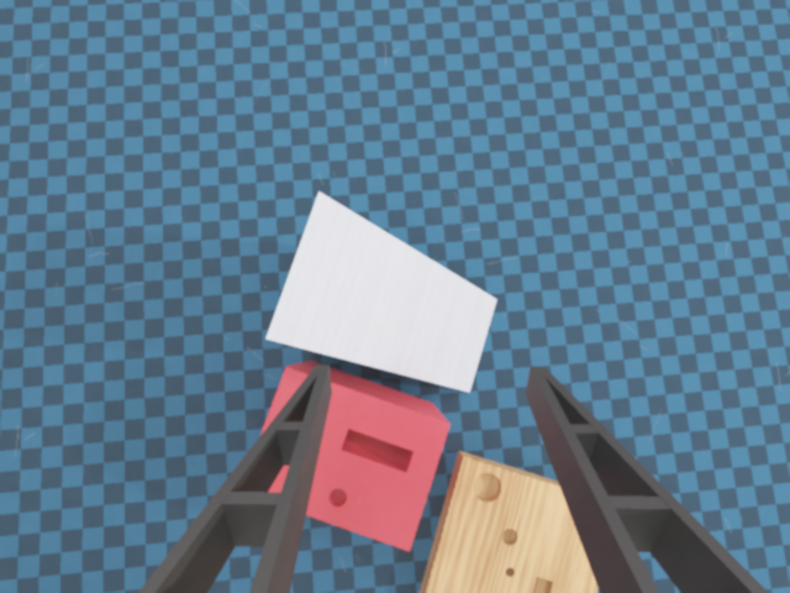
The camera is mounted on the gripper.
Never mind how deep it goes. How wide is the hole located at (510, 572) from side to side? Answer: ~6 mm
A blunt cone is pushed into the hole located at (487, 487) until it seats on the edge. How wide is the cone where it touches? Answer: ~19 mm
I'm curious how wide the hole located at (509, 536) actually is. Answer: ~11 mm
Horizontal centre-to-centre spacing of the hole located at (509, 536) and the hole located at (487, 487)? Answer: ~34 mm
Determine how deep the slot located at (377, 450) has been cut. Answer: ~16 mm
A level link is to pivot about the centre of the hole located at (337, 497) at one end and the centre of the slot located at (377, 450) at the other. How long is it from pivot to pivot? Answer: ~31 mm
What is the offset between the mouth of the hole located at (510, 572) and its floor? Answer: ~7 mm
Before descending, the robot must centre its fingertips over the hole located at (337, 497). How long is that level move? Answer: ~76 mm
